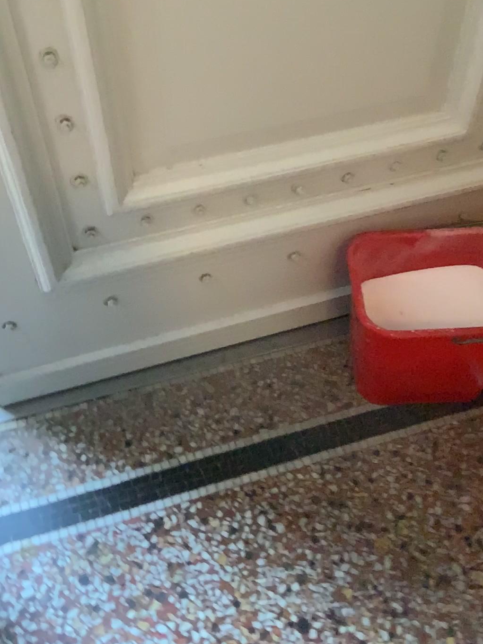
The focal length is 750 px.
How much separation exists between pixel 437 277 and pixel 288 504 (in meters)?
0.50

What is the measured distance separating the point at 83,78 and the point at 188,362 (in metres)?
0.67

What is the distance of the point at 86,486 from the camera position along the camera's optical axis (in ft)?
4.45

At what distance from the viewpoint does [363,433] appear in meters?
1.42

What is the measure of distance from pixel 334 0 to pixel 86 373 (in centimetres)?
83

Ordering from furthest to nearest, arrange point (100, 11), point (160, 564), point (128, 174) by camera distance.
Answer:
point (160, 564)
point (128, 174)
point (100, 11)

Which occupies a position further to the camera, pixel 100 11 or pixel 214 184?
pixel 214 184

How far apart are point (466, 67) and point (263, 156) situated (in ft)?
1.15

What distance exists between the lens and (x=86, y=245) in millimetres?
1225

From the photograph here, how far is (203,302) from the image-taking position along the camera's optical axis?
4.71 feet

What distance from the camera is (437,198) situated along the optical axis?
1398 mm

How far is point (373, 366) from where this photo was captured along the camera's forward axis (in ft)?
4.45

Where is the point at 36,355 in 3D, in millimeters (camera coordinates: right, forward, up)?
(-381, 1413, -61)

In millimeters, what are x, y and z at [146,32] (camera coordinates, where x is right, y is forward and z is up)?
(-126, 976, 384)

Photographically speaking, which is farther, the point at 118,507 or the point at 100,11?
the point at 118,507

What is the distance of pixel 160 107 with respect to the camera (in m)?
1.08

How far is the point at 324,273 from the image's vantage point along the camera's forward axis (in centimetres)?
148

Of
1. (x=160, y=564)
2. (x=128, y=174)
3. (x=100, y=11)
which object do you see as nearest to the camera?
(x=100, y=11)

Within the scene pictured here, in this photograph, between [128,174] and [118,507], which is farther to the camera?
[118,507]

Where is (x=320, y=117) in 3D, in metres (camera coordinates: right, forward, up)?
(0.13, 1.19, 0.33)

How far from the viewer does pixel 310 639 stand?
3.94 feet

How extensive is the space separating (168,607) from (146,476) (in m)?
0.23

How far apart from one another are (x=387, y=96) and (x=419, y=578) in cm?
78
